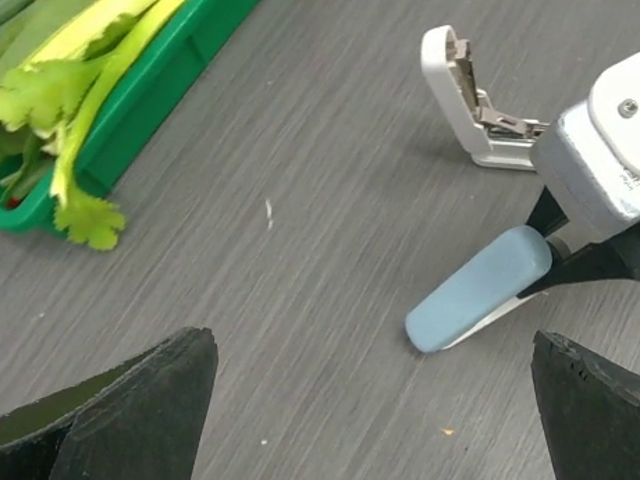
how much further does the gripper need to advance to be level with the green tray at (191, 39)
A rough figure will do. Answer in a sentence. The gripper's remaining advance to be level with the green tray is 305 mm.
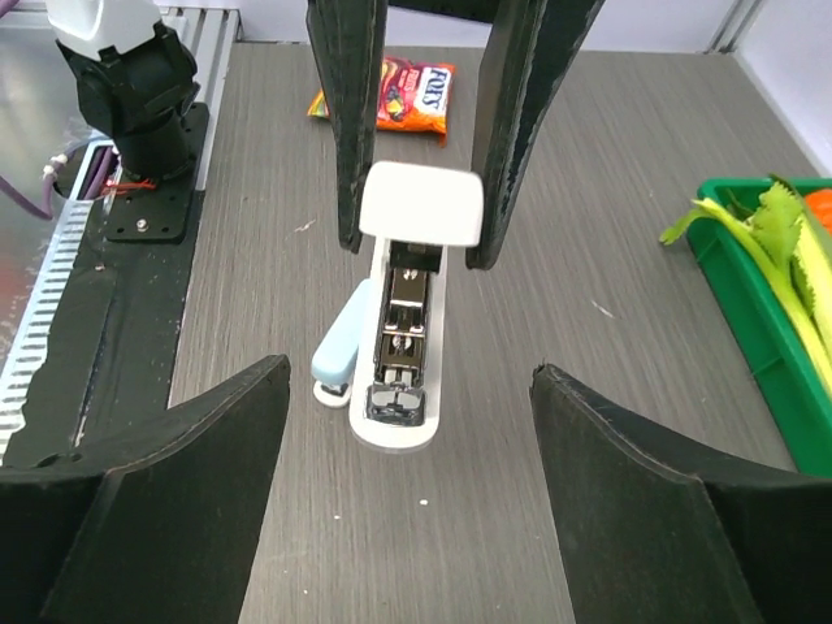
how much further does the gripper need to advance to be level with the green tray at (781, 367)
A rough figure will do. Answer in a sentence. The gripper's remaining advance to be level with the green tray is 143 mm.
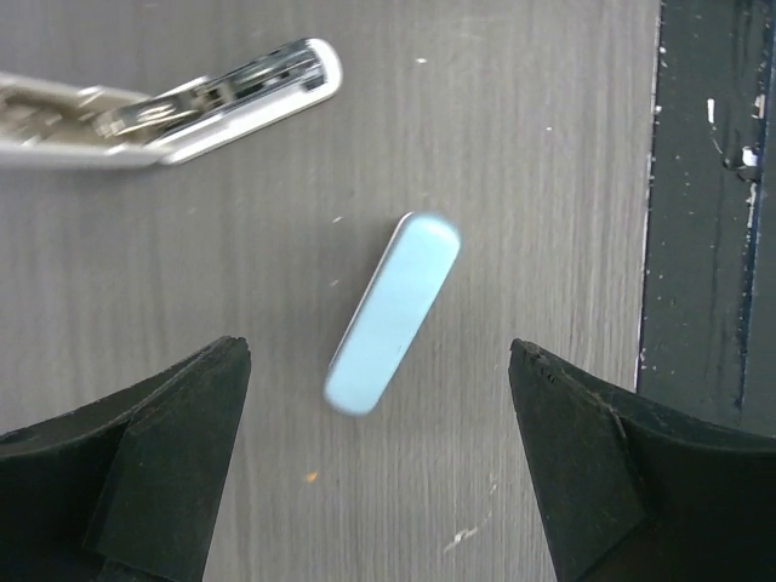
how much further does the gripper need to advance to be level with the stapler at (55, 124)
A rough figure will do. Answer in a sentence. The gripper's remaining advance to be level with the stapler at (55, 124) is 85 mm.
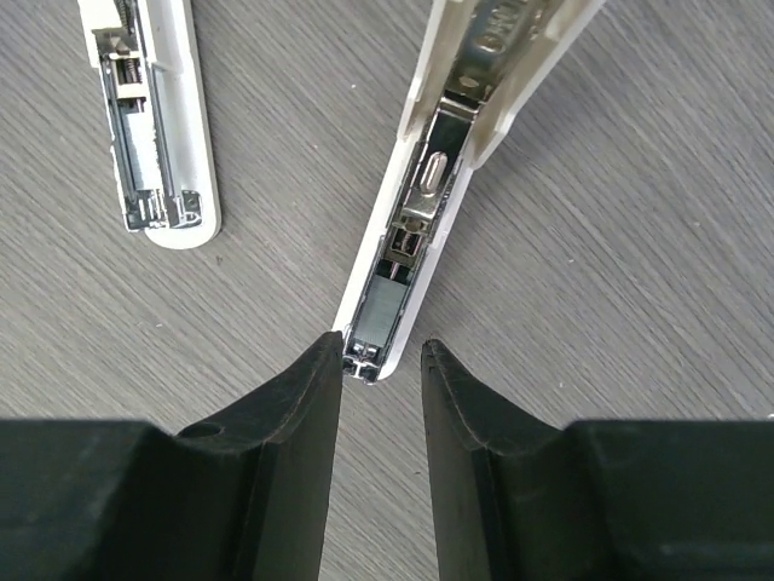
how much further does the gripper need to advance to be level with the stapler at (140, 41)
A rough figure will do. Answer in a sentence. The gripper's remaining advance to be level with the stapler at (140, 41) is 70 mm.
